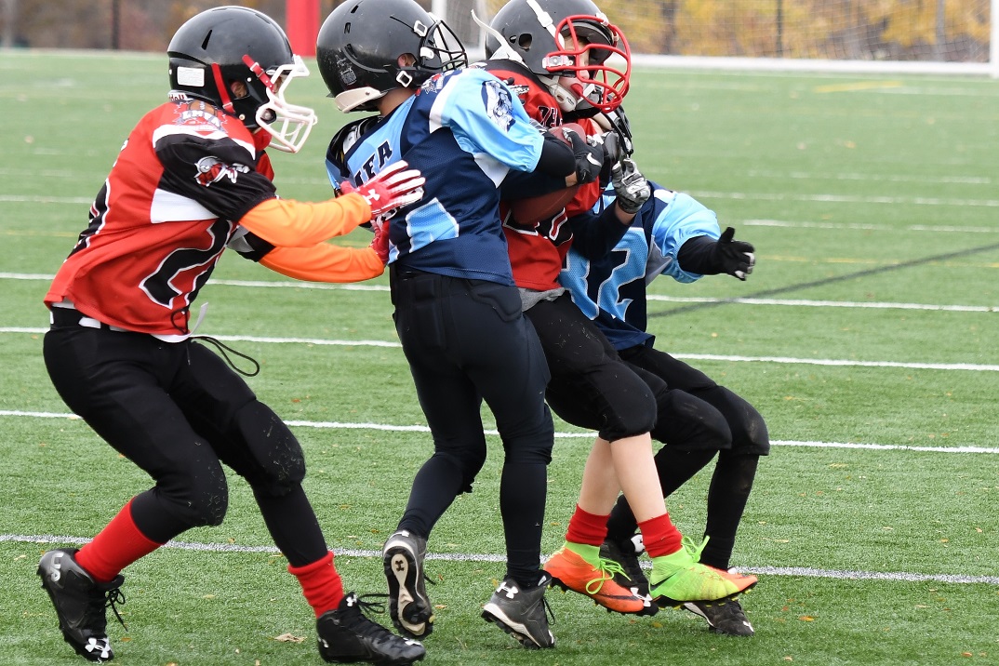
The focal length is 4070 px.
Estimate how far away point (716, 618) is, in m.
9.183
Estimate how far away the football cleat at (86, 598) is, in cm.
876.0
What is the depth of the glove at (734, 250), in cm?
925.0
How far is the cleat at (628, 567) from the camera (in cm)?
955.0
